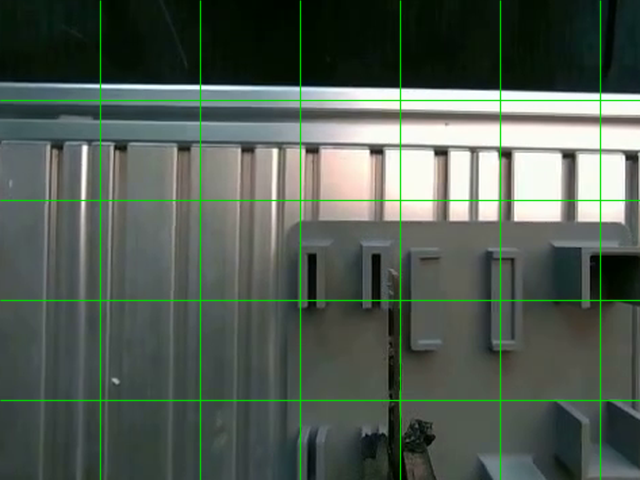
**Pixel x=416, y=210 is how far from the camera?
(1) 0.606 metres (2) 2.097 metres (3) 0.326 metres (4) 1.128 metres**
(3)

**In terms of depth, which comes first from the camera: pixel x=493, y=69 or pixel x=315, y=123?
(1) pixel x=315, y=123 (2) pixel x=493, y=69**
(1)

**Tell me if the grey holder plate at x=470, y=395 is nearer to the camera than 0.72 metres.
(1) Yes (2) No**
(1)

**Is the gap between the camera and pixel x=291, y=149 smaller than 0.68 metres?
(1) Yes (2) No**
(1)

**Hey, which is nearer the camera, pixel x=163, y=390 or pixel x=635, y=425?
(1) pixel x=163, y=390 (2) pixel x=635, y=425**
(2)

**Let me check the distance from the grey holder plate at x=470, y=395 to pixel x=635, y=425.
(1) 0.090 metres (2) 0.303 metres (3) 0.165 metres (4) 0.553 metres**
(1)

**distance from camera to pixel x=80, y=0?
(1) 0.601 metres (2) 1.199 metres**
(2)

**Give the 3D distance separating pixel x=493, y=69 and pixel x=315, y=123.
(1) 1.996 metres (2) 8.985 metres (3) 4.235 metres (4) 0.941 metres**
(4)

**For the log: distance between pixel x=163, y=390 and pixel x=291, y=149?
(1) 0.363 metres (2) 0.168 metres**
(2)

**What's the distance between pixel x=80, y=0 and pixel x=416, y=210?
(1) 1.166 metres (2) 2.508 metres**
(1)

